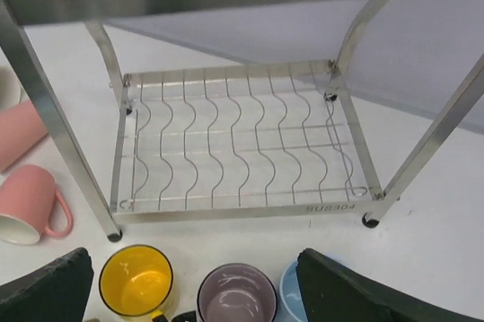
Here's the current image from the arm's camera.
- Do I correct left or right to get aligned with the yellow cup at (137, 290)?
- For the yellow cup at (137, 290), it's left.
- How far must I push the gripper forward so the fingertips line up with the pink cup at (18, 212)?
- That'd be 22.4 cm.
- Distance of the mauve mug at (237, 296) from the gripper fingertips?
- The fingertips are 33.5 cm from the mauve mug at (237, 296).
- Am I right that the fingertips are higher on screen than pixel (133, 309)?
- Yes.
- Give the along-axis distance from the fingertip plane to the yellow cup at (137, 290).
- About 14.7 cm.
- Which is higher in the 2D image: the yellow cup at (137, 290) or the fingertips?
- In the 2D image, the fingertips appear higher than the yellow cup at (137, 290).
